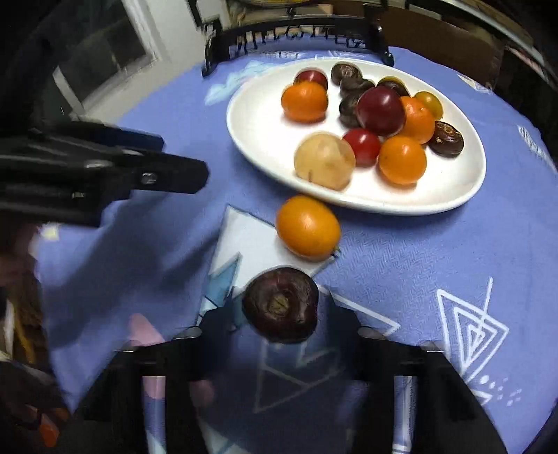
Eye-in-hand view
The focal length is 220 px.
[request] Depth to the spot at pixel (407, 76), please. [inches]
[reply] ~7.2 inches.
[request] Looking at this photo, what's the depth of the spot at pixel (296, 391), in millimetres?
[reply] ~101 millimetres.
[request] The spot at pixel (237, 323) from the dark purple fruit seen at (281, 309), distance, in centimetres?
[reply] ~3.6 centimetres.
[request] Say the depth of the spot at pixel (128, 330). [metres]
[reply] ~0.128 metres.
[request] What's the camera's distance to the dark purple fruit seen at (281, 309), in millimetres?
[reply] ~109 millimetres.
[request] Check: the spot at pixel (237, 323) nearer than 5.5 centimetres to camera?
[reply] No.
